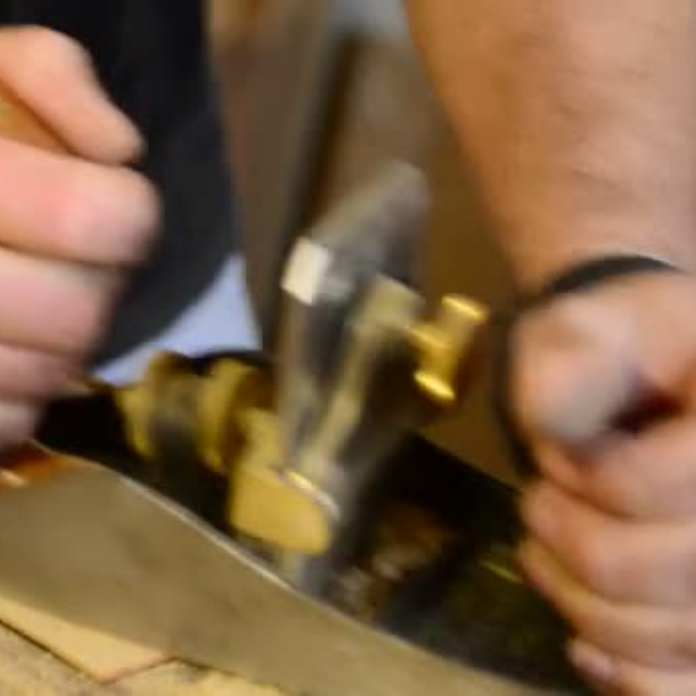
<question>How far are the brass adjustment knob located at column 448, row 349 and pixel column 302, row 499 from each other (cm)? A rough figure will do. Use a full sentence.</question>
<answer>From the brass adjustment knob located at column 448, row 349 to pixel column 302, row 499 it is 5cm.</answer>
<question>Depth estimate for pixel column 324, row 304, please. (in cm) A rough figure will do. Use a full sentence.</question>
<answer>Pixel column 324, row 304 sits 54cm from the camera.</answer>
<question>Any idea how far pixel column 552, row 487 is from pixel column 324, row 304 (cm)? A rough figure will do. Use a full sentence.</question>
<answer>The Euclidean distance from pixel column 552, row 487 to pixel column 324, row 304 measures 7cm.</answer>
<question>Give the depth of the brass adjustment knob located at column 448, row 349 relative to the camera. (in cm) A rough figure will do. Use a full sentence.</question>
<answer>The brass adjustment knob located at column 448, row 349 is at a depth of 55cm.</answer>
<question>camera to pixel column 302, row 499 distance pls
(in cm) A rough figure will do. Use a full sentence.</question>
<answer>The z-distance from the camera to pixel column 302, row 499 is 56cm.</answer>
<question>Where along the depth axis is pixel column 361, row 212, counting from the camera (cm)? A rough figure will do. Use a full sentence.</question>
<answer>From the lens, pixel column 361, row 212 is about 55cm away.</answer>
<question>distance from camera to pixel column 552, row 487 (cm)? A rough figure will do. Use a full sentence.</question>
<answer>In this image, the depth of pixel column 552, row 487 is roughly 53cm.</answer>
